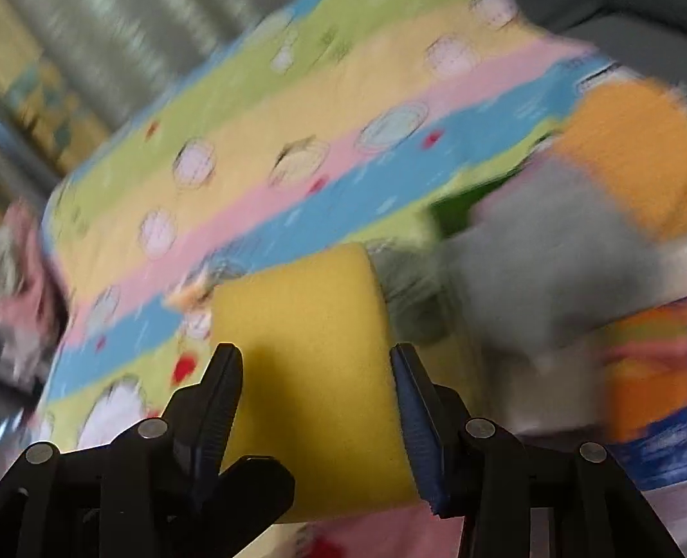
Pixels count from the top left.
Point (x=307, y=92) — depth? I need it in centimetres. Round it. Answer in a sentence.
The range from the camera to point (x=307, y=92) is 57 cm.
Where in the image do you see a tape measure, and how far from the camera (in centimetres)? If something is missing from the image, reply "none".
none
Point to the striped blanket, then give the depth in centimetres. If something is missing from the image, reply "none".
(x=253, y=144), 60 cm
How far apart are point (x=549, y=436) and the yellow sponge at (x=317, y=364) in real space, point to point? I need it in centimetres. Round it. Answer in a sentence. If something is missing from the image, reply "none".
As the crow flies, point (x=549, y=436) to the yellow sponge at (x=317, y=364) is 12 cm.
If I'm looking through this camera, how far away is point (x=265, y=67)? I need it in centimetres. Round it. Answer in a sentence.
Looking through the camera, point (x=265, y=67) is about 56 cm away.
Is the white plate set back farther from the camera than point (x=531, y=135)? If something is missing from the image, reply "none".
none
